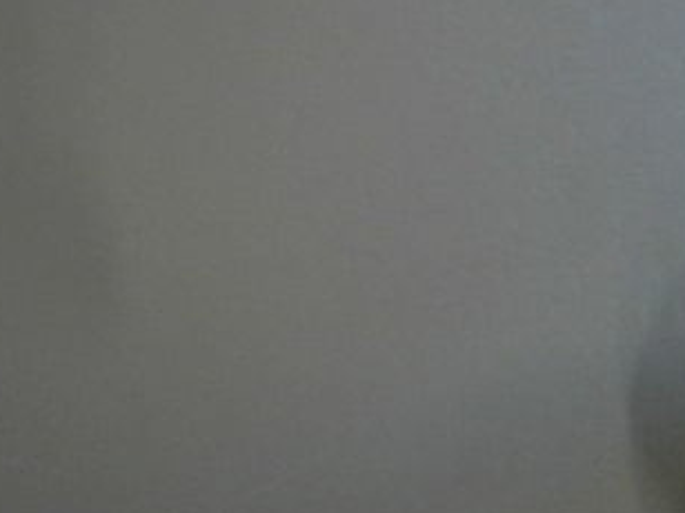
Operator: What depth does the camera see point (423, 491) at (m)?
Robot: I'd estimate 0.295 meters.
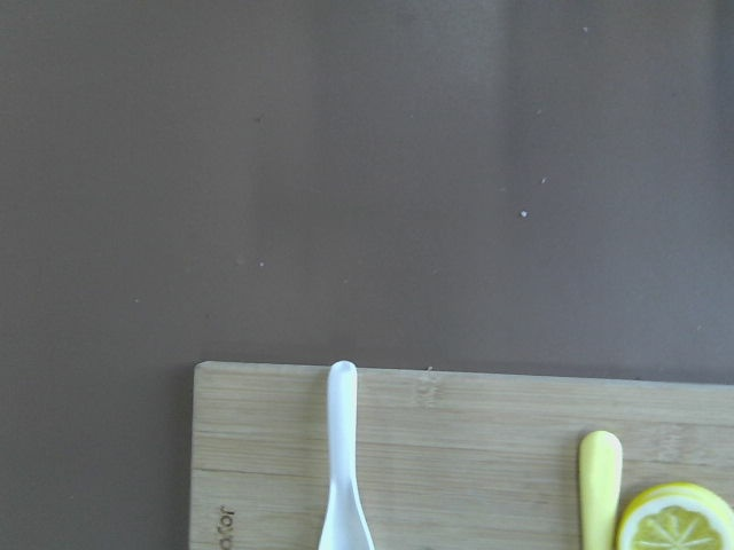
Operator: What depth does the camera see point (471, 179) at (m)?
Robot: I'd estimate 0.327 meters.
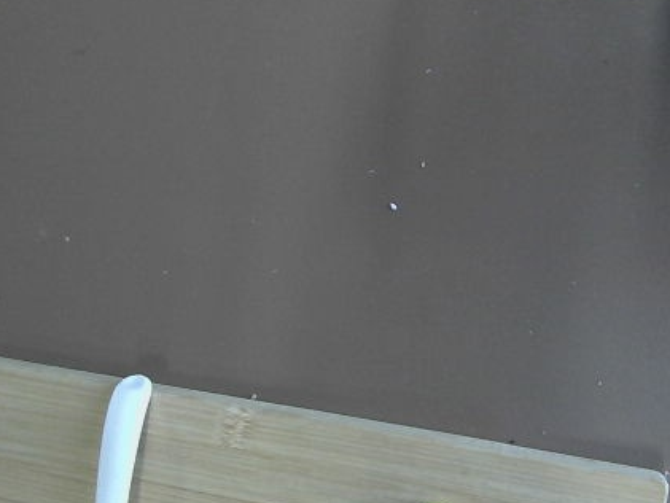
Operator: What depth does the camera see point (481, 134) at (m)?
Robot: I'd estimate 0.327 meters.
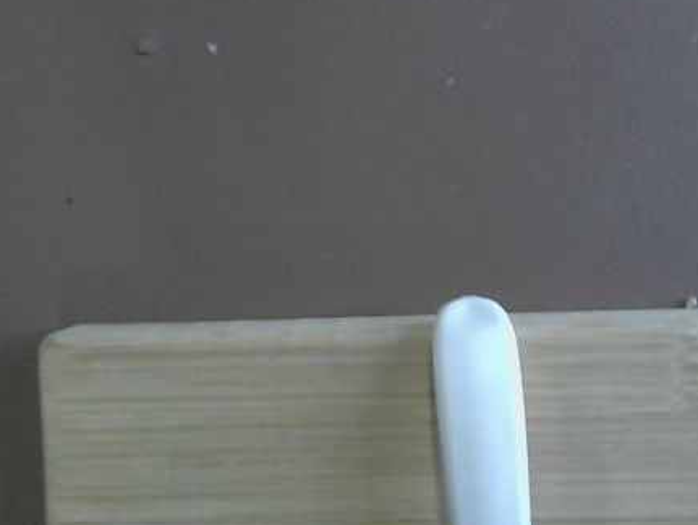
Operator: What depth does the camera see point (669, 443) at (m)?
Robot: I'd estimate 0.154 meters.
